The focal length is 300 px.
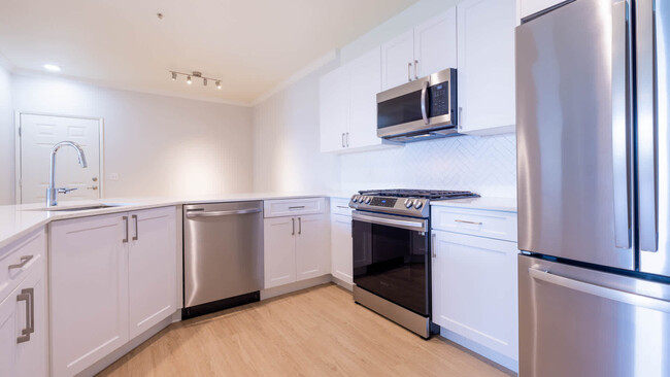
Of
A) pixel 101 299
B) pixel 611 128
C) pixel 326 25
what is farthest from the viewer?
pixel 326 25

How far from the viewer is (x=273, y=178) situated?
511cm

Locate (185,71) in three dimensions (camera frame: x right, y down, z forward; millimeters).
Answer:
(-2080, -1623, 4148)

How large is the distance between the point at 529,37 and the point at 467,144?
1.13m

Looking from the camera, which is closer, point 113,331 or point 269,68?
point 113,331

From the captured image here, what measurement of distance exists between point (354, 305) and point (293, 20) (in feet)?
8.88

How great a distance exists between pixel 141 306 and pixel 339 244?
1.64 meters

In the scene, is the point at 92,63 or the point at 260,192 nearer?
the point at 92,63

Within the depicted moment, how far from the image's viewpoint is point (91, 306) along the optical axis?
1597mm

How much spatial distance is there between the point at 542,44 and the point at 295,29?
8.01ft

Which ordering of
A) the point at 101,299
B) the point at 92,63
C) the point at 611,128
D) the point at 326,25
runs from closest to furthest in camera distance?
the point at 611,128
the point at 101,299
the point at 326,25
the point at 92,63

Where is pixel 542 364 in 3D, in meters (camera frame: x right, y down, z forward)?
(0.87, 0.73, 1.25)

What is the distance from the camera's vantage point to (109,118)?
4.57 metres

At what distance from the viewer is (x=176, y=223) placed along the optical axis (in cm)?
228

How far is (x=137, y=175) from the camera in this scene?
4.80m

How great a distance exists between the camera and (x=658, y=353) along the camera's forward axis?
0.95 m

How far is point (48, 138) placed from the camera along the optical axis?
421 centimetres

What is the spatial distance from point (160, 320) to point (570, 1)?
9.40 feet

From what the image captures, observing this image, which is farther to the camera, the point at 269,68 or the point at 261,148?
the point at 261,148

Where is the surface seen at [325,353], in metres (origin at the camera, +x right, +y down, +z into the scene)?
(-0.06, 1.04, 1.88)

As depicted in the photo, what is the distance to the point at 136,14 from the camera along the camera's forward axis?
2.75m

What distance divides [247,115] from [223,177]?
4.26 ft

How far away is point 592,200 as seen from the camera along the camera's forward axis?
1.07 m
